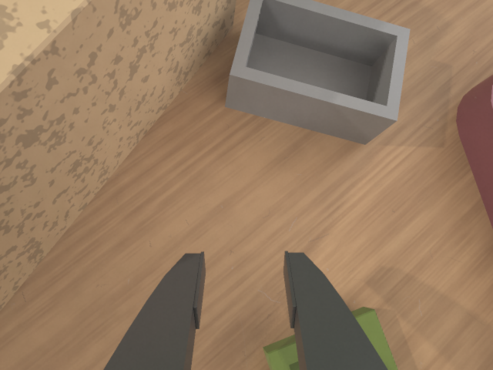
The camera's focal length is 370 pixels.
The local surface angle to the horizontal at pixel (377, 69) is 90°.
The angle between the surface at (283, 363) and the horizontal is 0°.
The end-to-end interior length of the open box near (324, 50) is 63 mm.
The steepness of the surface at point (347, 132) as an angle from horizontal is 90°.
